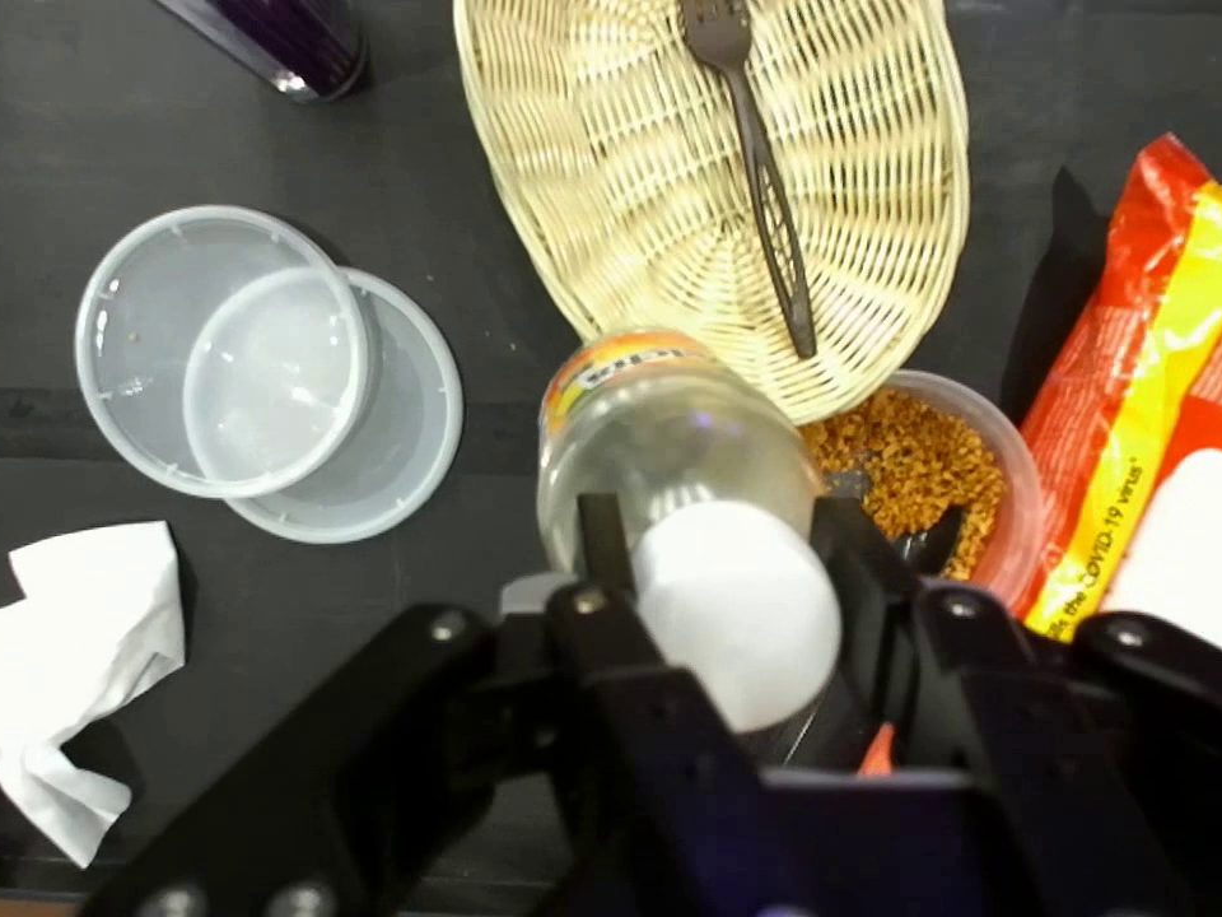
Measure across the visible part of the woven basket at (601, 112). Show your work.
Actual size ≈ 15.9 cm
Opposite edges: (508, 211), (966, 211)
Apparent size = 966 − 508 = 458 px
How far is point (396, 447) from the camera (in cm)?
40.2
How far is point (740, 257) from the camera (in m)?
0.377
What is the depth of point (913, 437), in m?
0.384
